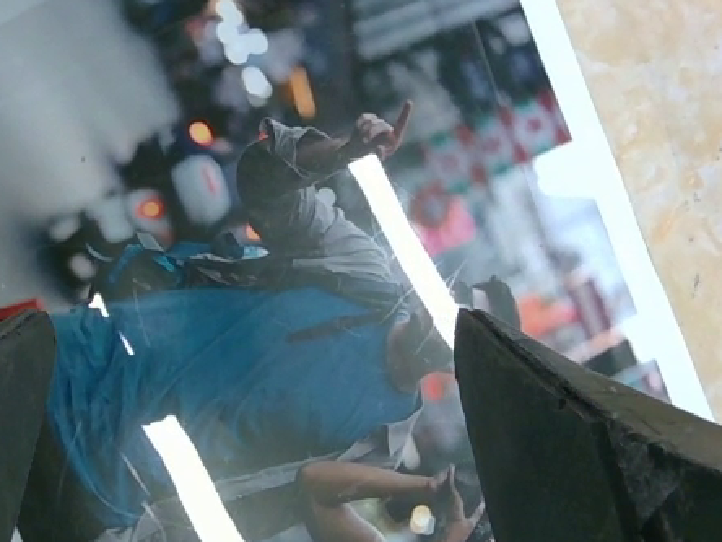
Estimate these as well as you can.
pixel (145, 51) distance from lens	24.9 centimeters.
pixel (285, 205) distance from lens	27.0 centimeters.
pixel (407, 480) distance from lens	28.8 centimeters.
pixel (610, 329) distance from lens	32.7 centimeters.
